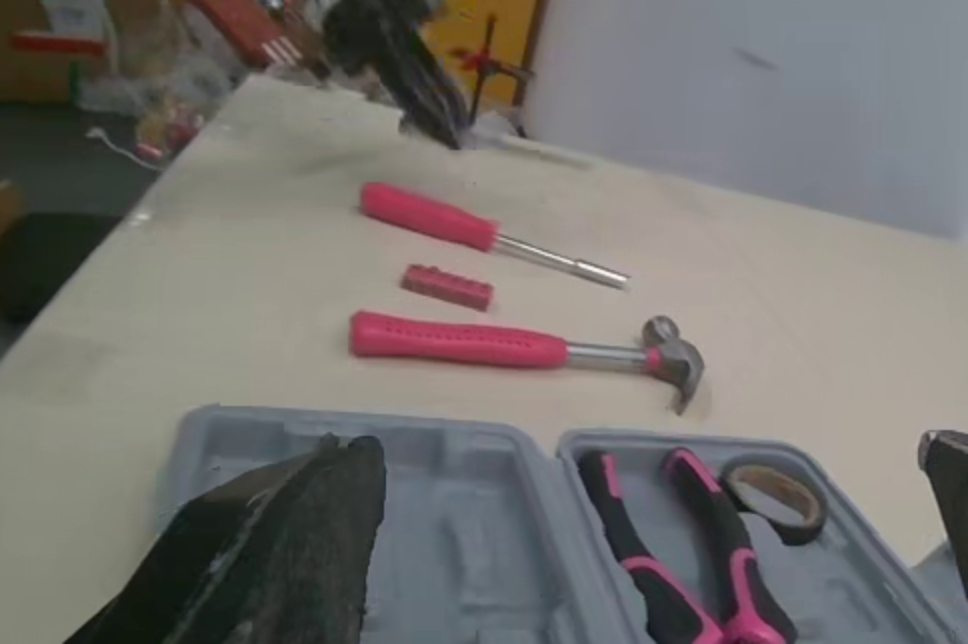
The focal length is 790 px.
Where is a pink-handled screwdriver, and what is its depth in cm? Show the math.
Position in the image: (393, 205)
Endpoints: (360, 195), (629, 279)
Size in the image = sqrt((629 - 360)**2 + (279 - 195)**2) = 282 px
Actual size ~ 17.0 cm
Depth = focal length * actual size / size in the image = 790 * 17.0 / 282 = 47.6 cm
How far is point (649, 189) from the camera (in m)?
0.732
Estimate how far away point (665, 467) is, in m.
0.304
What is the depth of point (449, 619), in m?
0.214
